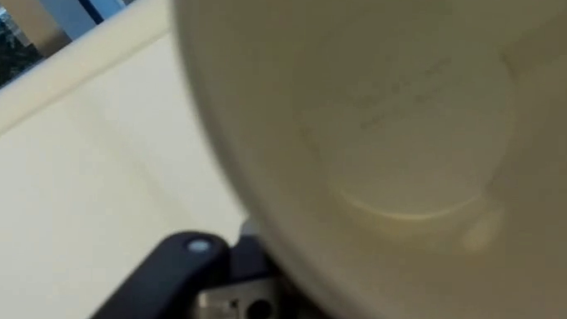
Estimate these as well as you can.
The spot at (x=163, y=91) appears at a camera distance of 62.7 cm.
The 3D distance between the spot at (x=33, y=263) and the spot at (x=172, y=122) comes to 32.6 cm.
The range from the camera to the spot at (x=172, y=122) is 64.3 cm.
The distance from the spot at (x=53, y=135) to the spot at (x=114, y=101) is 10.0 cm.
The segment joining the spot at (x=163, y=91) and the spot at (x=135, y=72) has a length of 3.4 cm.
